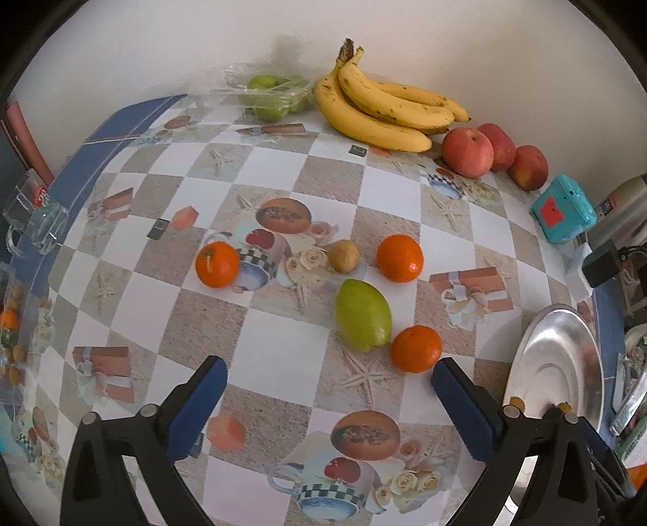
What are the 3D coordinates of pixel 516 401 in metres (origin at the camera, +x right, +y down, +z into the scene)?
(0.167, 0.103, 0.153)

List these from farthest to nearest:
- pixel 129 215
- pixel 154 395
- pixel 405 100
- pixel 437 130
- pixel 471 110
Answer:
pixel 471 110 > pixel 437 130 > pixel 405 100 > pixel 129 215 > pixel 154 395

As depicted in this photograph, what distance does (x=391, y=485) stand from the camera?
0.140m

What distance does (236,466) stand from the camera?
0.454 feet

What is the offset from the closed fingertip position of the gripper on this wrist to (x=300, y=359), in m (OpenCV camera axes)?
(-0.020, 0.020, 0.047)

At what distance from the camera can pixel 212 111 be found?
30.0 centimetres

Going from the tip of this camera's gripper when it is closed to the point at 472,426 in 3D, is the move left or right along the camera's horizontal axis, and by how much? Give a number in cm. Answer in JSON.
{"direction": "right", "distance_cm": 5.2}

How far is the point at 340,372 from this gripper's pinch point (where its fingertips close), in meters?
0.056

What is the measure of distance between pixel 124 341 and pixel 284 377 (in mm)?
151

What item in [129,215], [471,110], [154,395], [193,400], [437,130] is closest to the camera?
[193,400]

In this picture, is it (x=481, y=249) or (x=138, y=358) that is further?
(x=481, y=249)

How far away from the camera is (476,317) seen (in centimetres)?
20.1

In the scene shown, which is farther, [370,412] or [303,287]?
[303,287]

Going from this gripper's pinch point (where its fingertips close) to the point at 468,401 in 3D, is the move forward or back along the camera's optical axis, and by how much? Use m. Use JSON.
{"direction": "back", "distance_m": 0.057}

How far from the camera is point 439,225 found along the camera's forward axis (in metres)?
0.236

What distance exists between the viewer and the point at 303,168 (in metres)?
0.248

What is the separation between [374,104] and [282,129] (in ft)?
0.407

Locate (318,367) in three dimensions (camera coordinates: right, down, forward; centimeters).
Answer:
(-0.6, 6.1, 17.6)

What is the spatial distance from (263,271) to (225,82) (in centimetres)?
36.5

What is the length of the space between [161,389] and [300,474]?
12.6 cm

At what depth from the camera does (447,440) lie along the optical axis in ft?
0.518

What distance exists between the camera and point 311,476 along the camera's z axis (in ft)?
0.462

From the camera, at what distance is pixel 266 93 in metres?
0.235

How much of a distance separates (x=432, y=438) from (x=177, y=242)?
284 millimetres

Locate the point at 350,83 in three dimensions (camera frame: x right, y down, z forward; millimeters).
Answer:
(28, -248, 231)

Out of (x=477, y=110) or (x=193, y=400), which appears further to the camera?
(x=477, y=110)

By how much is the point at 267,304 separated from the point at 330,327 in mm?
52
